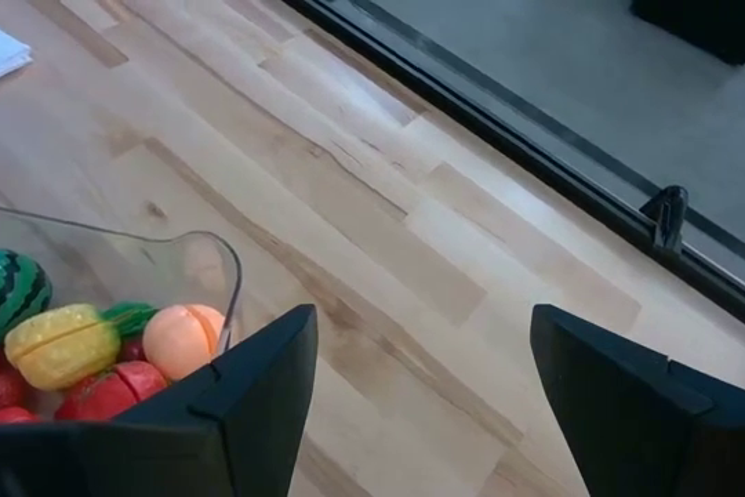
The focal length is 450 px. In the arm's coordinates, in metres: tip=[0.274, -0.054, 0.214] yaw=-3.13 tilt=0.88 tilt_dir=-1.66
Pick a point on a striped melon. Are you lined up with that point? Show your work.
Striped melon: at (2, 282)
Where the gripper would land if lowered straight down: (372, 440)
Offset right in the picture ~ -0.228 m
Offset up in the picture ~ 0.077 m
Picture right, in the arm's axes = (cos(yaw), sin(yaw)) = (cos(-3.13), sin(-3.13)) = (-1.000, -0.012)
Picture up, in the arm's axes = (-sin(yaw), cos(yaw)) = (0.012, -1.000)
Move = offset right * picture right + offset up * picture up = -0.228 * (-1.000, -0.012) + 0.077 * (0.012, -1.000) = (0.229, -0.074) m
New position = tip + move = (0.274, -0.054) + (0.229, -0.074) = (0.503, -0.128) m
Length of the move = sqrt(0.229**2 + (-0.074)**2) = 0.241 m
Lined up (within 0.02 m)? 0.241 >= 0.02, so no
